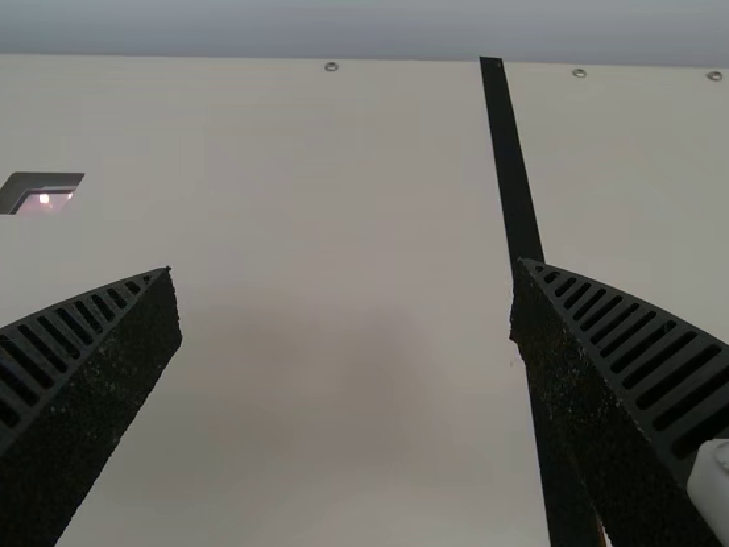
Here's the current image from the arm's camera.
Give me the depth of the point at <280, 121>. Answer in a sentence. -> In camera coordinates, the point at <280, 121> has a depth of 48 cm.
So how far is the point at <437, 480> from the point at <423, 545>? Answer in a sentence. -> A string stretched from the point at <437, 480> to the point at <423, 545> would measure 3 cm.
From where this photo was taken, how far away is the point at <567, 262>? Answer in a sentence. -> Looking through the camera, the point at <567, 262> is about 37 cm away.
